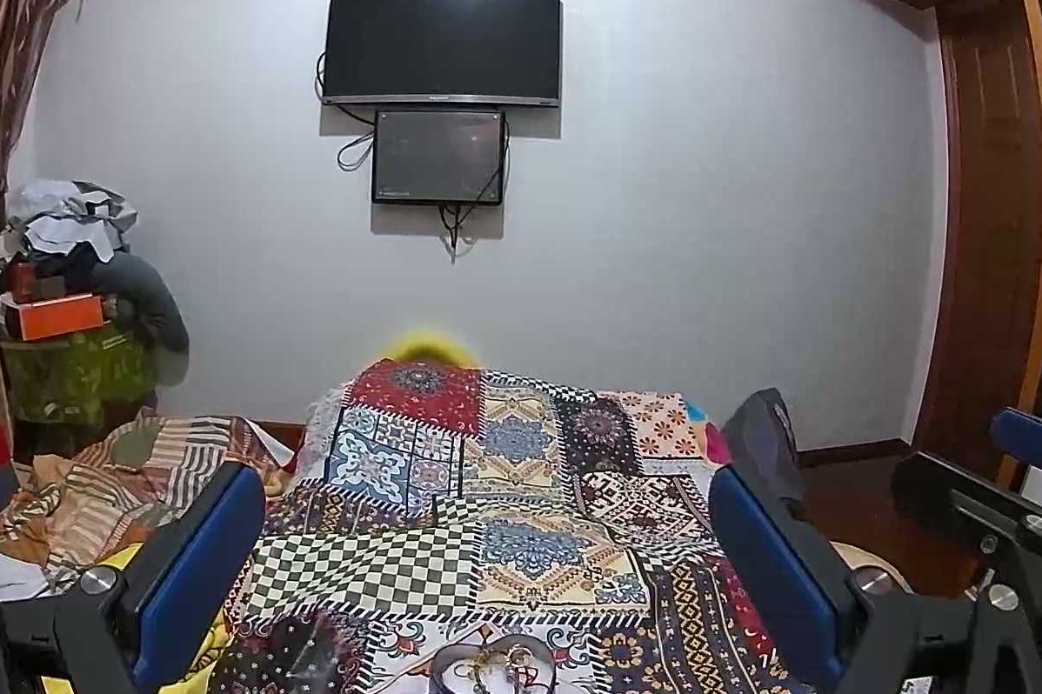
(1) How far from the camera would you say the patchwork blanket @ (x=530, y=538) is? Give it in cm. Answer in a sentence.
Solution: The depth of the patchwork blanket is 55.6 centimeters.
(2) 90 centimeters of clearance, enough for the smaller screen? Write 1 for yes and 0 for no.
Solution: 1
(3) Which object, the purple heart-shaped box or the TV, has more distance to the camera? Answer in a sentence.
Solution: Of the purple heart-shaped box and the TV, the more distant from the viewpoint is the TV.
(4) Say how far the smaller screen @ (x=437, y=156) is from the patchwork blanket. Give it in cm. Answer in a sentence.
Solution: The direct distance between the smaller screen and the patchwork blanket works out to 123.6 centimeters.
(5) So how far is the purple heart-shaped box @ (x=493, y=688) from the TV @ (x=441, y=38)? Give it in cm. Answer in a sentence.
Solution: A straight line from the purple heart-shaped box to the TV would be 161.3 centimeters long.
